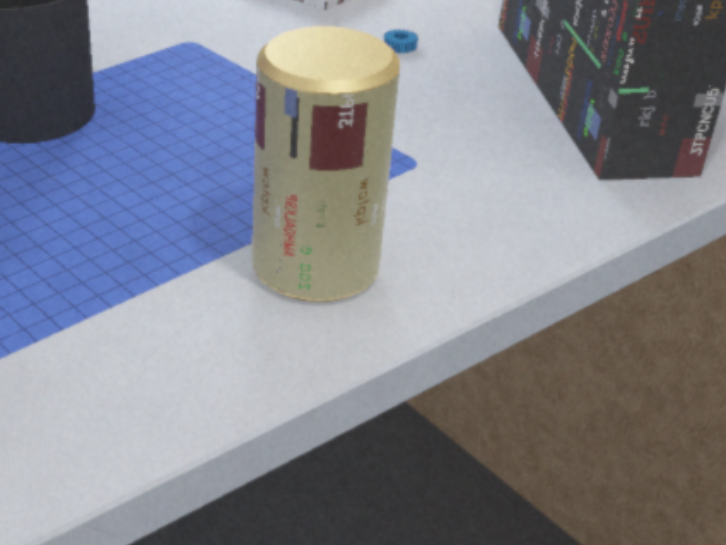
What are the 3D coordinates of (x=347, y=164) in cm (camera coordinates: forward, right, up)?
(52.2, -0.7, 4.9)

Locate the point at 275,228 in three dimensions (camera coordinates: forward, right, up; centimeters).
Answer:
(54.7, -4.2, 2.1)

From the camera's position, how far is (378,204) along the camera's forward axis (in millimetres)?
550

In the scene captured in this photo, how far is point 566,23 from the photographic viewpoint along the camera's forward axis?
724mm

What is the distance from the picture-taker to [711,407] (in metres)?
1.144

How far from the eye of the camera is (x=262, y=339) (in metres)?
0.542

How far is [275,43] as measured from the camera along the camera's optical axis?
527mm

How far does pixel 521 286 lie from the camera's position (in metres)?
0.594

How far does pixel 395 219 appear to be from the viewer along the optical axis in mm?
637

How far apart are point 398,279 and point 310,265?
5.9 centimetres

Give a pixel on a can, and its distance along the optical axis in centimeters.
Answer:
(322,161), 51.8 centimeters

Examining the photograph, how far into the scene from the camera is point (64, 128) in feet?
2.244
